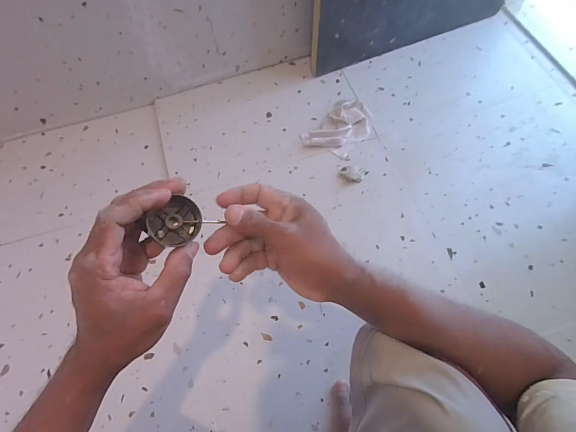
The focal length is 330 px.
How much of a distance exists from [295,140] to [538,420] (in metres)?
0.788

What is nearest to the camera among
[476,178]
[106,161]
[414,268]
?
[414,268]

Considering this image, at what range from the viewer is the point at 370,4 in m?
0.879

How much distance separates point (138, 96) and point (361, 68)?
0.695m

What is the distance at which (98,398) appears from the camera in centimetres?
26.7

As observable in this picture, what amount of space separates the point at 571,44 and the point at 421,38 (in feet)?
1.521

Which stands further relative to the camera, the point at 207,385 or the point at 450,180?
the point at 450,180

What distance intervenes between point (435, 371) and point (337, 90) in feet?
2.899

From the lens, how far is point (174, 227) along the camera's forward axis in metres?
0.275

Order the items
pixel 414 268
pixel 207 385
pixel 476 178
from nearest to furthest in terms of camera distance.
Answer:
pixel 207 385 → pixel 414 268 → pixel 476 178

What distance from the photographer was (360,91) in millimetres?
1002

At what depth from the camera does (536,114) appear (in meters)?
0.920

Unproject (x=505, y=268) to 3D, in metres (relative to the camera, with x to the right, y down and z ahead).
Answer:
(0.503, 0.122, 0.762)

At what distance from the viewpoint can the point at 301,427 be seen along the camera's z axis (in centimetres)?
64.6

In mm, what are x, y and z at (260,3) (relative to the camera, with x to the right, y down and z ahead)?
(-73, -570, 882)

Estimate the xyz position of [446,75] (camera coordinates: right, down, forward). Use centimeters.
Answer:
(49.1, -43.5, 101.5)

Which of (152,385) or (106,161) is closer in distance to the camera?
(152,385)

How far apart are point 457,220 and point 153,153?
84.4cm

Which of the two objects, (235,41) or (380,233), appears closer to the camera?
(380,233)

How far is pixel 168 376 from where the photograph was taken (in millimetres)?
692

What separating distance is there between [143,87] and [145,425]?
873mm

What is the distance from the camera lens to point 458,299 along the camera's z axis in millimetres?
741

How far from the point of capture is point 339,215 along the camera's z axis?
831 mm
